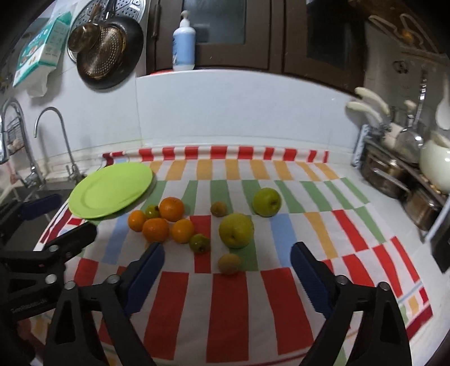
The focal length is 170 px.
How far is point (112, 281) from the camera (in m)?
0.062
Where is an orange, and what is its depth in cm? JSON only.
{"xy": [171, 207], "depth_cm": 26.1}
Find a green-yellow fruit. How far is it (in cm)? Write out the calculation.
Pixel: (228, 263)
Edges: (217, 264), (240, 264)
Apparent span = 240 - 217 = 23 px
Actual span ≈ 2.8 cm
Distance = focal length * actual span / apparent span = 170 * 2.8 / 23 = 20.7 cm
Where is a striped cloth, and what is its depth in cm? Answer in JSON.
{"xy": [199, 315], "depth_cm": 15.8}
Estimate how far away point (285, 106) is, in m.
0.419
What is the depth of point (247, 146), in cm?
46.4
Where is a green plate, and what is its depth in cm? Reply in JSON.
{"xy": [107, 191], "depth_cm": 33.0}
